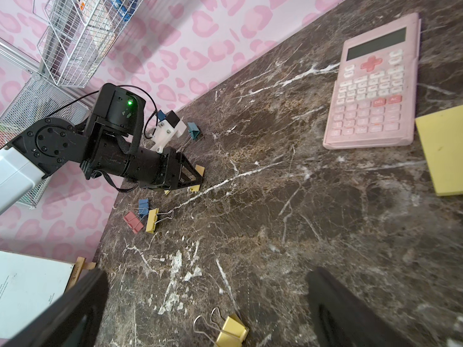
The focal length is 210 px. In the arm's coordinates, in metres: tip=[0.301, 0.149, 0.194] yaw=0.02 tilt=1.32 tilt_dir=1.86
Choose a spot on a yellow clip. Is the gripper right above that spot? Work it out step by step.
Yellow clip: at (153, 217)
Going straight down, the gripper lands at: (346, 325)
Gap right in the image ≈ -0.330 m
Gap up in the image ≈ 0.215 m
Image right, in the arm's axes = (cos(yaw), sin(yaw)) = (cos(0.02), sin(0.02)) = (1.000, 0.020)
Image up, in the arm's axes = (-sin(yaw), cos(yaw)) = (-0.020, 1.000)
Move = gap right · image right + gap up · image up = -0.330 · (1.000, 0.020) + 0.215 · (-0.020, 1.000) = (-0.334, 0.208) m
Goal = tip + move = (0.301, 0.149) + (-0.334, 0.208) = (-0.033, 0.357) m
Distance to move = √((-0.334)² + 0.208²) = 0.393 m
Lined up (within 0.02 m)? 0.393 ≥ 0.02, so no
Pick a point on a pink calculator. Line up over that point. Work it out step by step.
Pink calculator: at (372, 105)
Going straight down, the gripper lands at: (346, 325)
Gap right in the image ≈ 0.113 m
Gap up in the image ≈ 0.180 m
Image right, in the arm's axes = (cos(yaw), sin(yaw)) = (cos(0.02), sin(0.02)) = (1.000, 0.020)
Image up, in the arm's axes = (-sin(yaw), cos(yaw)) = (-0.020, 1.000)
Move = gap right · image right + gap up · image up = 0.113 · (1.000, 0.020) + 0.180 · (-0.020, 1.000) = (0.109, 0.182) m
Goal = tip + move = (0.301, 0.149) + (0.109, 0.182) = (0.410, 0.331) m
Distance to move = √(0.109² + 0.182²) = 0.212 m
Lined up before moving (within 0.02 m)? 0.212 ≥ 0.02, so no
